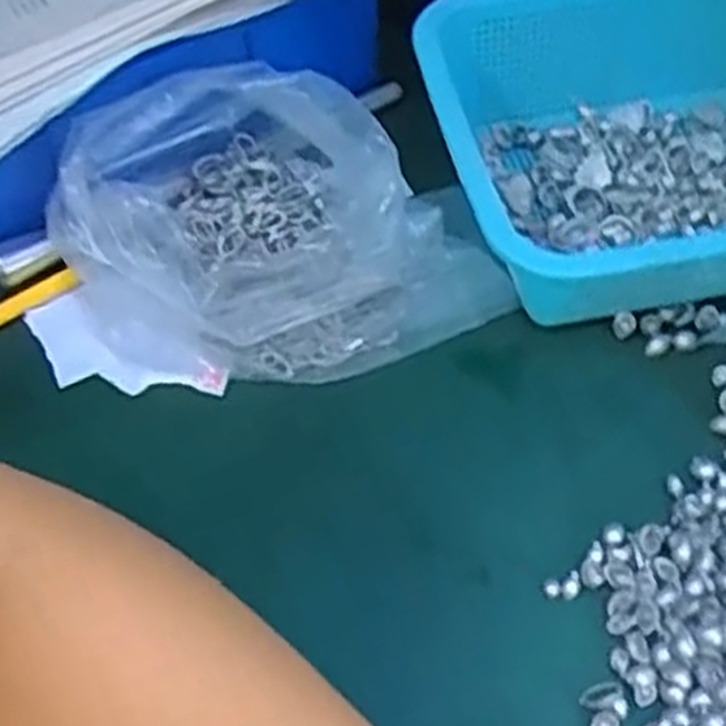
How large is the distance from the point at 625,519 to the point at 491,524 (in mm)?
57

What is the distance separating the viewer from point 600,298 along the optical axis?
481 mm

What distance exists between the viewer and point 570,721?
37.6 centimetres

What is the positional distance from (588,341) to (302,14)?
210mm

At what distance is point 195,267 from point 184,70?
0.308ft

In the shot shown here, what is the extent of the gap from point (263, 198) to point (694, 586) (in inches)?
10.46

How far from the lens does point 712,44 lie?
0.567 meters

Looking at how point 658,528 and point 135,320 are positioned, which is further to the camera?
point 135,320

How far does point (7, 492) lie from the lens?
303 millimetres

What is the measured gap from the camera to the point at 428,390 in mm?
481

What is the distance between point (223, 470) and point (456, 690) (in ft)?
0.496

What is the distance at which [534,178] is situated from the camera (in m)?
0.540

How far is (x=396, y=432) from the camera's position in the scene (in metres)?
0.469

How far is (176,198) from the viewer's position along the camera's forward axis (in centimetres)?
52.7

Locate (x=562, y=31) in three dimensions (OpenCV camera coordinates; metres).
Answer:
(0.106, -0.173, 0.560)

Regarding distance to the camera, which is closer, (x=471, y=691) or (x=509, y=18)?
(x=471, y=691)

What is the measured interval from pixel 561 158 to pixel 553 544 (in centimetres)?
22.0

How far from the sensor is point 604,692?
0.381 meters

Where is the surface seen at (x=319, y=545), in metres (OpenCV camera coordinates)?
(-0.019, 0.079, 0.436)

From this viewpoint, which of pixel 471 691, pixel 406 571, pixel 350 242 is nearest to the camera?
pixel 471 691

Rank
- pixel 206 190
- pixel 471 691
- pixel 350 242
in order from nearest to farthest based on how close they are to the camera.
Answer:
1. pixel 471 691
2. pixel 350 242
3. pixel 206 190

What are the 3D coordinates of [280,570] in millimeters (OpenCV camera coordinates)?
(-35, 89, 433)
